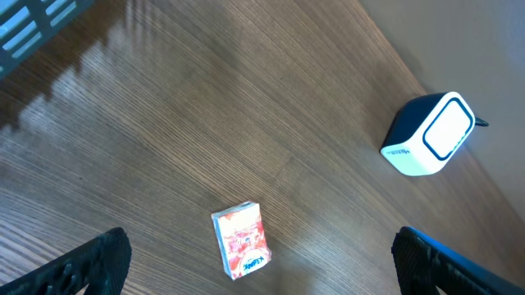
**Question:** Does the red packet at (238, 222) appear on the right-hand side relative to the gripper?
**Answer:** No.

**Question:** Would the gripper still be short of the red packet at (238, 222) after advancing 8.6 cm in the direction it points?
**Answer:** Yes.

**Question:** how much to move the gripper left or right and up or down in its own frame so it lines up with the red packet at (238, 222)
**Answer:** Left: 2.7 cm; down: 13.0 cm.

